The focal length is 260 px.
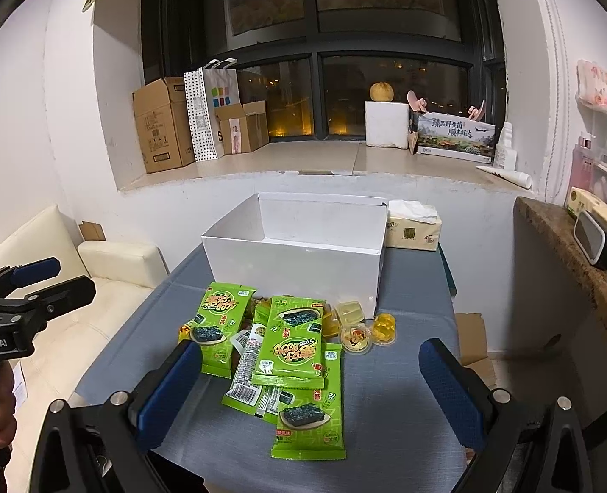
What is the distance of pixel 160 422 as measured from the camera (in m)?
0.061

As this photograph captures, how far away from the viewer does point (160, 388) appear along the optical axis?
67 mm

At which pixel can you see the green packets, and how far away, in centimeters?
(299, 342), 29.2 centimeters

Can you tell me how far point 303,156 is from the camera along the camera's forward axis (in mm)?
819

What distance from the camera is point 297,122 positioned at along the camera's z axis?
43.93 inches

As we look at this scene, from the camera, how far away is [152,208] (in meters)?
0.845

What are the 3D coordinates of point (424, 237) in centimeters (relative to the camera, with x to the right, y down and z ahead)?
(25.3, -2.2, 50.8)

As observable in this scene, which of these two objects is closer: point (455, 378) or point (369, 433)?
point (455, 378)

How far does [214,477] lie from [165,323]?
281mm

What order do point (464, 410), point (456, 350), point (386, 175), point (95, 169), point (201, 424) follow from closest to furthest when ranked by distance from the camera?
1. point (464, 410)
2. point (201, 424)
3. point (456, 350)
4. point (386, 175)
5. point (95, 169)

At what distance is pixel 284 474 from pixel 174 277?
45.0 centimetres

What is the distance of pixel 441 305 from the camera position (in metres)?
0.387

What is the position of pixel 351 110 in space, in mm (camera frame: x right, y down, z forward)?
(207, -608, 1033)

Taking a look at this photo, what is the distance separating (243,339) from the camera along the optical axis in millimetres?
310

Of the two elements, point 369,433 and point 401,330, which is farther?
point 401,330

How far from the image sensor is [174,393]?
7.5cm

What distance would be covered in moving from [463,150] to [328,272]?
2.546 feet

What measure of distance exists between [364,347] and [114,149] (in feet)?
3.617
